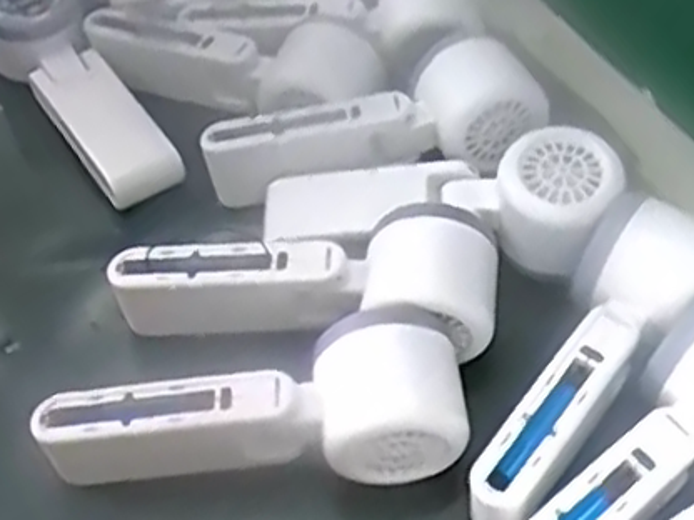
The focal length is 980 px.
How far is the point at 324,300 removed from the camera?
1.399ft

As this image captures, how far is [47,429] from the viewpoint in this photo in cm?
38.4

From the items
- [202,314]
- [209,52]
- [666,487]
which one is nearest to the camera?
[666,487]

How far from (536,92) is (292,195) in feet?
0.424

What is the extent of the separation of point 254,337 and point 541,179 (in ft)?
0.484

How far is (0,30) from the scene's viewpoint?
510mm

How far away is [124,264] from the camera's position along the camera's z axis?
1.398ft

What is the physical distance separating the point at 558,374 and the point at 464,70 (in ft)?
0.527

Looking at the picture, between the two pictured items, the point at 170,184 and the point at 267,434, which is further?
the point at 170,184

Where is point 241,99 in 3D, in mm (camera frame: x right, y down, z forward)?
(-55, -83, 511)

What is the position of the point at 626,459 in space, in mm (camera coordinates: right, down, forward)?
(105, 75, 364)

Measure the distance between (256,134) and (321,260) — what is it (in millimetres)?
86

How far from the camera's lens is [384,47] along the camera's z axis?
1.715 feet

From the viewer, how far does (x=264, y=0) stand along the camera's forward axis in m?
0.535

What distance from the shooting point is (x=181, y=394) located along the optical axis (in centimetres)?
39.0

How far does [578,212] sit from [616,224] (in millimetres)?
19

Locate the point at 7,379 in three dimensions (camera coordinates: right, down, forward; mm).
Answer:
(-149, 52, 438)

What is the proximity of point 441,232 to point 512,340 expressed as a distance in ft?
0.209

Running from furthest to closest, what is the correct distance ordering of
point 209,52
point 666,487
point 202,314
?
point 209,52 > point 202,314 > point 666,487

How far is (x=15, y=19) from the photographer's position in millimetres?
514

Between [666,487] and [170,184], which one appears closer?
[666,487]

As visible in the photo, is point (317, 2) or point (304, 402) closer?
point (304, 402)

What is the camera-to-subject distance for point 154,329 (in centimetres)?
44.9
